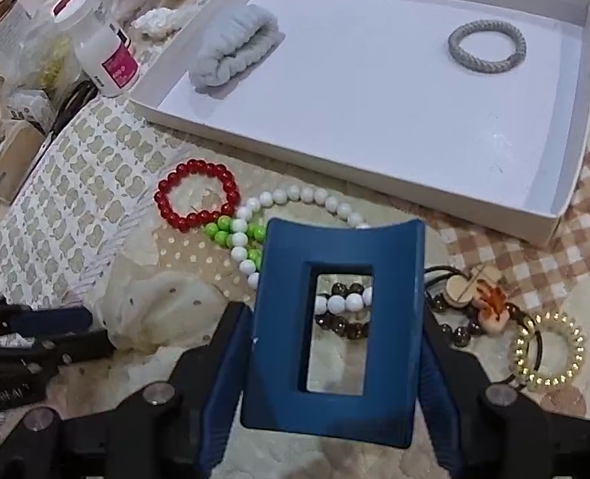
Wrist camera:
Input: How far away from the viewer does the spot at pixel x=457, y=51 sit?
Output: Depth: 25.5cm.
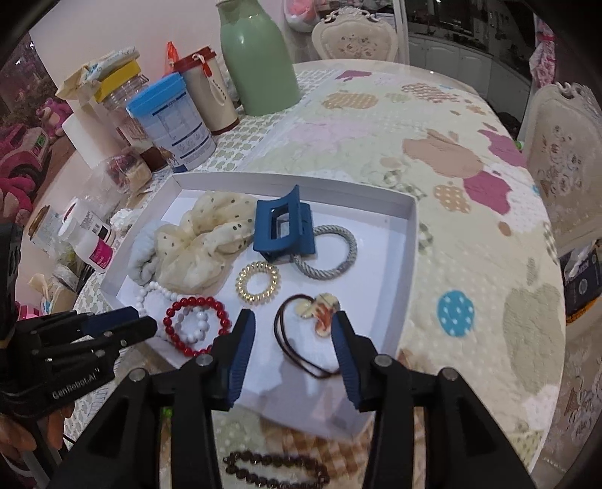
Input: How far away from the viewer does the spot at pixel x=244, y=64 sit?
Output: Depth: 31.0cm.
